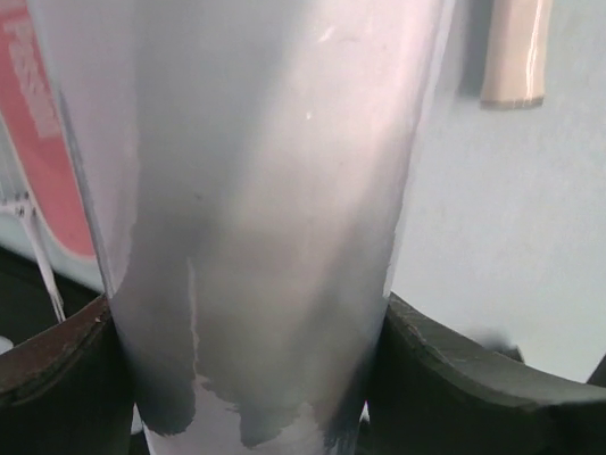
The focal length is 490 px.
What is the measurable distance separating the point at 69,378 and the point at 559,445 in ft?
0.24

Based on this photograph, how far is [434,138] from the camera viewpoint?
291 mm

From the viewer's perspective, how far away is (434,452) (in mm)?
84

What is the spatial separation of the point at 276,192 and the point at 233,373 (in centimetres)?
3.8

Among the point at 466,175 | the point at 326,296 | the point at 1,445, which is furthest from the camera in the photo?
the point at 466,175

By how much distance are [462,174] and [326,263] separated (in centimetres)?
24.0

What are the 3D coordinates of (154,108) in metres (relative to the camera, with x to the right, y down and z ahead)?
(-0.019, -0.015, 0.061)

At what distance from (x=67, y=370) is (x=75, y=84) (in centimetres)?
4.7

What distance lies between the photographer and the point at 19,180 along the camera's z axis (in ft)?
1.08

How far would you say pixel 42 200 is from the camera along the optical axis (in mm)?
304

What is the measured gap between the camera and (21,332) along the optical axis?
377mm

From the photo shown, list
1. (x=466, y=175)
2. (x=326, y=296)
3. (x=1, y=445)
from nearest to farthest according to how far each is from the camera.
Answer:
(x=1, y=445)
(x=326, y=296)
(x=466, y=175)

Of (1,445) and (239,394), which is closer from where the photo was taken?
(1,445)

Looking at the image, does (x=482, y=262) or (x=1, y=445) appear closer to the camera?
(x=1, y=445)

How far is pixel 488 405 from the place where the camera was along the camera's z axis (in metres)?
0.07

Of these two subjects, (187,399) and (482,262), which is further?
(482,262)

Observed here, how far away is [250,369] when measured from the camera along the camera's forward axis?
0.09m

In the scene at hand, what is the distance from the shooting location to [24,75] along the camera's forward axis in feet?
0.90

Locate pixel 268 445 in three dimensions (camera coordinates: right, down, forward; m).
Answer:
(-0.007, 0.045, 0.101)

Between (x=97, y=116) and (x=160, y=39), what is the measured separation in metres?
0.02

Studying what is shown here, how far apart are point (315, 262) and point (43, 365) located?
0.157ft

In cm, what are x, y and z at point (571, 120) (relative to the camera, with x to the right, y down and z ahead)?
(14.5, -5.9, 27.9)

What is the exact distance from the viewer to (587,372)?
0.33 m
